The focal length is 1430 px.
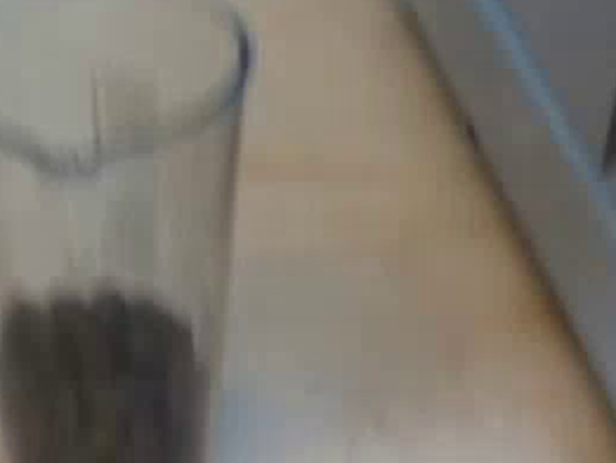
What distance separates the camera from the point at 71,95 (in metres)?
0.25

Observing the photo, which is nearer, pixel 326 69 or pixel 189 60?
pixel 189 60

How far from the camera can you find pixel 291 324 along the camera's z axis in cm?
33.5

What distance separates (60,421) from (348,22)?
0.748 ft

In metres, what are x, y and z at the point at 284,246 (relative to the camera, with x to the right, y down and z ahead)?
(-0.006, 0.004, 0.357)

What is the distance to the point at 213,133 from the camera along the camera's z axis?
0.21m

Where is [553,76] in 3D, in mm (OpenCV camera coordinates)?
(53, -34, 322)

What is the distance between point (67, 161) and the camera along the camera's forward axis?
0.663 ft

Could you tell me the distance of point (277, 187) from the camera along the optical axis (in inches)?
14.78

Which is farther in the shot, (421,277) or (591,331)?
(421,277)

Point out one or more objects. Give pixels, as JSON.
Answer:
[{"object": "measuring glass", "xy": [79, 145]}]

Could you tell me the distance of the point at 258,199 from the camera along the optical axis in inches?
14.63

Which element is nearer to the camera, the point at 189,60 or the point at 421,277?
the point at 189,60

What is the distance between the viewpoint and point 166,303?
23.1 centimetres

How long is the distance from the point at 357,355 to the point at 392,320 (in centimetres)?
1.5

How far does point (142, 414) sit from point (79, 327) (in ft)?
0.08

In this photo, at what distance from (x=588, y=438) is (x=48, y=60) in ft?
0.47

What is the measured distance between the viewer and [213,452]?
0.992 feet
